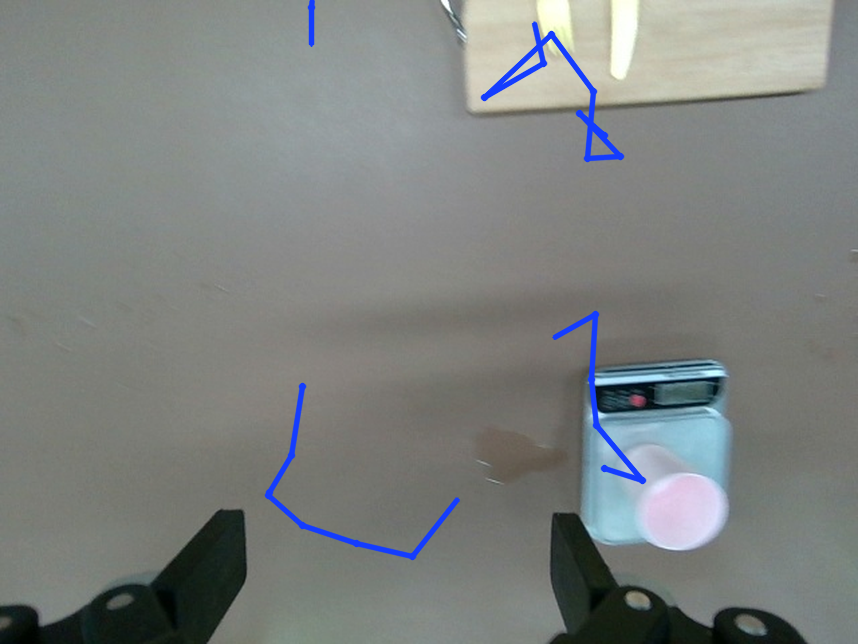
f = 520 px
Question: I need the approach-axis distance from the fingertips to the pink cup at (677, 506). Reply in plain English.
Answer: The forward distance from the fingertips along the approach axis to the pink cup at (677, 506) is 0.278 meters.

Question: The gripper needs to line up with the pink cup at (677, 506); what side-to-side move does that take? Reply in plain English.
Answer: The left/right displacement of the pink cup at (677, 506) relative to the tool tip is 0.223 meters to the right.

